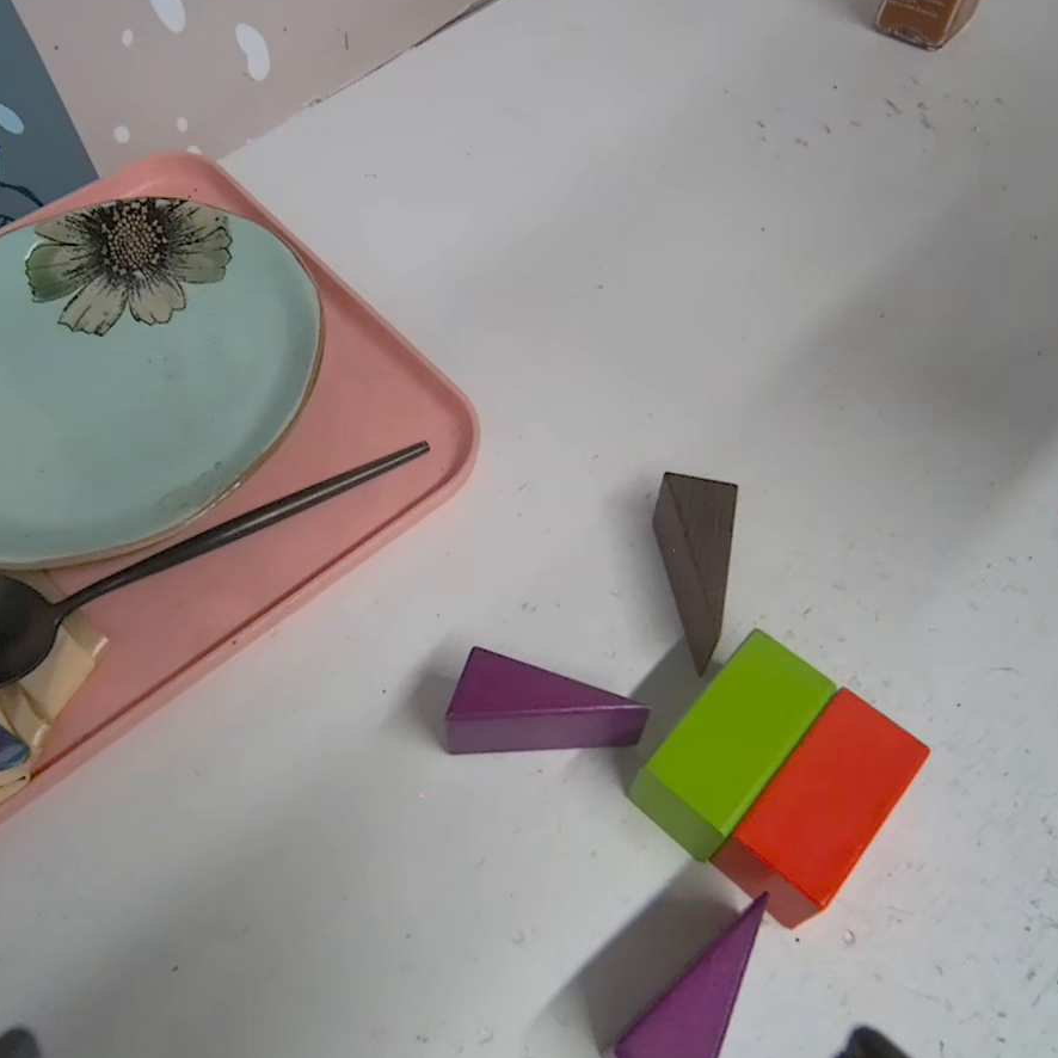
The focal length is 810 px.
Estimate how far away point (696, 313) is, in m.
0.369
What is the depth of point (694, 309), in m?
0.370
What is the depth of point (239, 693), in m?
0.291
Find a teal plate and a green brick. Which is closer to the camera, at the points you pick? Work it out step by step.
Teal plate: pixel (90, 376), depth ≈ 35.8 cm
Green brick: pixel (718, 760), depth ≈ 23.8 cm
Comparison: 23.8 < 35.8
Closer: green brick
